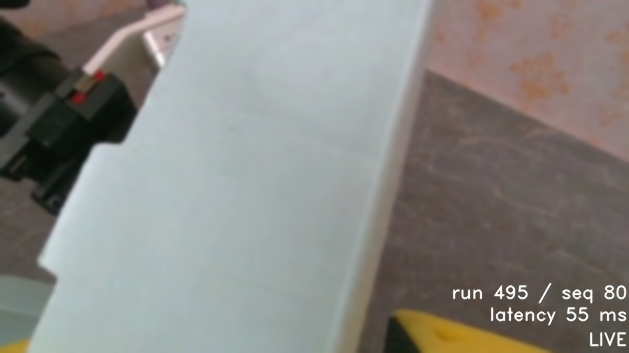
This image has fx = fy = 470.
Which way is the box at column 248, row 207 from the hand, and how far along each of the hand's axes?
Left 0.002 metres, then up 0.040 metres, then back 0.016 metres.

